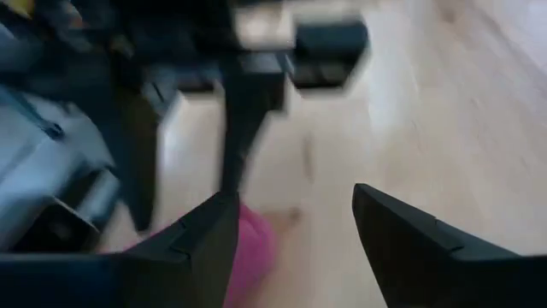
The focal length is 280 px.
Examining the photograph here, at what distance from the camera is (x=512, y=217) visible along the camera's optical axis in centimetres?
13.7

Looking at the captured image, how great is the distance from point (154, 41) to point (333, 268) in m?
0.14

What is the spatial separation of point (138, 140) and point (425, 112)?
18.9cm

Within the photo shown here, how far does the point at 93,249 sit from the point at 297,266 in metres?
0.13

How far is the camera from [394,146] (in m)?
0.18

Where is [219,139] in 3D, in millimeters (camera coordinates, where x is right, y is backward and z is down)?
(-44, -231, -11)

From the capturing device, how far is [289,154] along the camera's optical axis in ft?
0.66

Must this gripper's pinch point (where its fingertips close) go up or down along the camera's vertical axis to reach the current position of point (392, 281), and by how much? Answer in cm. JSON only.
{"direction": "down", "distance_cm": 1.9}

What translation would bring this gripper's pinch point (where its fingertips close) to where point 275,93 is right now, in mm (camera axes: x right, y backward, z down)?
(-9, -23, -46)

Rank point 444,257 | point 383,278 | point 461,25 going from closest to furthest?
point 444,257 → point 383,278 → point 461,25

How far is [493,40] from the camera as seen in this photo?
0.24m

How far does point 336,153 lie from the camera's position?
192 millimetres

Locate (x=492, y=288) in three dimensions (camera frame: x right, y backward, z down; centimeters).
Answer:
(3.8, -4.7, 2.4)

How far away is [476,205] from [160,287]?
161 mm

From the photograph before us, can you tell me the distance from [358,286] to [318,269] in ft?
0.07

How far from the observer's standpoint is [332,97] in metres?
0.24

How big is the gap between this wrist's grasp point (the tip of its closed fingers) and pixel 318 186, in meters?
0.07

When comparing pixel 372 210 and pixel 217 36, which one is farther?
pixel 217 36

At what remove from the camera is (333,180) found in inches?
6.96

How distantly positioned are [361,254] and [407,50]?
209 mm

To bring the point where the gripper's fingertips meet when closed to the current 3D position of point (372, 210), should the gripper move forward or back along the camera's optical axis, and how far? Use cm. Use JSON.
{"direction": "back", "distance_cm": 2.0}

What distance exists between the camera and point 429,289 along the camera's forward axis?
0.06 m

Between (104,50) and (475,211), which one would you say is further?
(475,211)

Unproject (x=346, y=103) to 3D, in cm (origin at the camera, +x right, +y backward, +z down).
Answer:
(6.1, -22.7, -4.0)

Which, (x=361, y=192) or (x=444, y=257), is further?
(x=361, y=192)

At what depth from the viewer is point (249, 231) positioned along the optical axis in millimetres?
129

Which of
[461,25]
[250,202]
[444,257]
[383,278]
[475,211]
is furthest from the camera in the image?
[461,25]
